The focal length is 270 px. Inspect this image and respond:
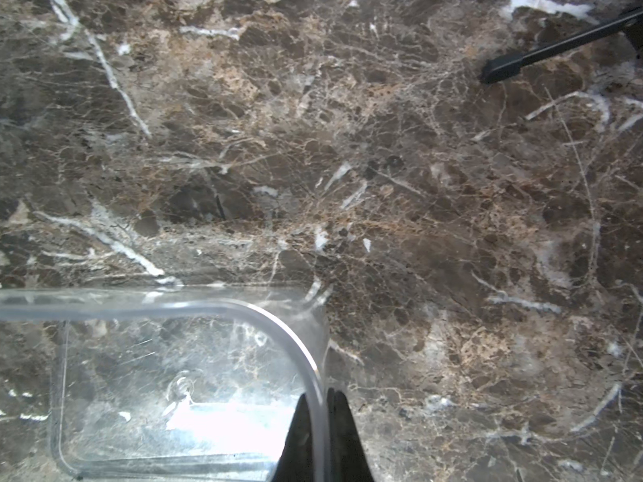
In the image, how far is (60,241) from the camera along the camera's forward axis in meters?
0.176

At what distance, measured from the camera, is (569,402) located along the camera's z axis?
0.559ft

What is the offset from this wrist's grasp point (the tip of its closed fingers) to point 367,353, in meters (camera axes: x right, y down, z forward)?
(0.030, 0.014, 0.078)

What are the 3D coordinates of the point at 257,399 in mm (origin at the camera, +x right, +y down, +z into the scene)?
(-40, 93, 167)

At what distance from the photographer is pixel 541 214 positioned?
0.598 ft

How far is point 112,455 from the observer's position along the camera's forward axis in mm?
163

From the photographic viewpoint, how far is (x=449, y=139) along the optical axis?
0.187 metres

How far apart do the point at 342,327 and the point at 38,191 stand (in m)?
0.219

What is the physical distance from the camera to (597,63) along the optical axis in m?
0.193

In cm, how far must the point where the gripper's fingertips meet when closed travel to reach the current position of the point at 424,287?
10.9

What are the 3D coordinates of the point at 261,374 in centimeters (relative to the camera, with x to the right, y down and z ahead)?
(-3.8, 7.9, 16.9)

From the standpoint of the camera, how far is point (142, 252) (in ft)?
0.577

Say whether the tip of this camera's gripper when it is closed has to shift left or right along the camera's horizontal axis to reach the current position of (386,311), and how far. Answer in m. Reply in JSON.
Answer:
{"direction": "right", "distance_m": 0.043}

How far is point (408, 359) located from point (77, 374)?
211 millimetres

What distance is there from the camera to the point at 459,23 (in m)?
0.195

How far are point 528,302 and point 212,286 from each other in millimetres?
206

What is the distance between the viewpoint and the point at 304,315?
16.9 centimetres

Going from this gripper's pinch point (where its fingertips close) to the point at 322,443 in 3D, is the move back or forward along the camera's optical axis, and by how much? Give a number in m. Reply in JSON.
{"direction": "back", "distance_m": 0.018}

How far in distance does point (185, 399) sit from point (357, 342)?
0.114 m

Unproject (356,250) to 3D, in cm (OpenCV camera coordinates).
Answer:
(2.3, 0.6, 17.8)

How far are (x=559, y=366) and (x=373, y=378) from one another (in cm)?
11.9

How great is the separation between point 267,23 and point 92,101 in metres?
0.131
